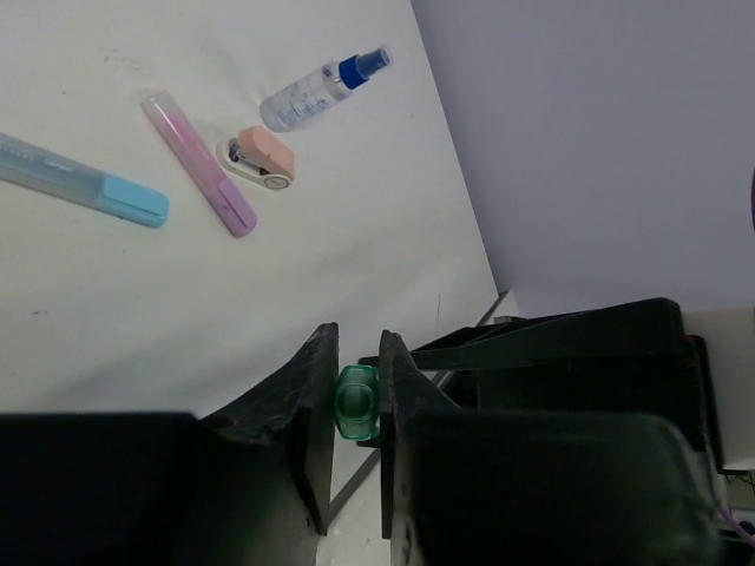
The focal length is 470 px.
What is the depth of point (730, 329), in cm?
17.1
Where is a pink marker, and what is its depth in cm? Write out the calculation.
Location: (202, 165)
Endpoints: (188, 173), (212, 155)
Span in the image = √((212 - 188)² + (173 - 155)²) = 30 px
True span ≈ 2.2 cm
Depth = focal length × true span / span in the image = 470 × 2.2 / 30 = 34.5 cm
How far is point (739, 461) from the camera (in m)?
0.16
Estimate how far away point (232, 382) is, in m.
0.35
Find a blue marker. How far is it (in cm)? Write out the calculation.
Location: (89, 182)
Endpoints: (73, 202), (87, 166)
Span in the image = √((87 - 73)² + (202 - 166)²) = 39 px
True span ≈ 2.3 cm
Depth = focal length × true span / span in the image = 470 × 2.3 / 39 = 27.7 cm
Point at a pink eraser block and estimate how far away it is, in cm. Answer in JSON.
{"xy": [262, 159], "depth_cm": 37.1}
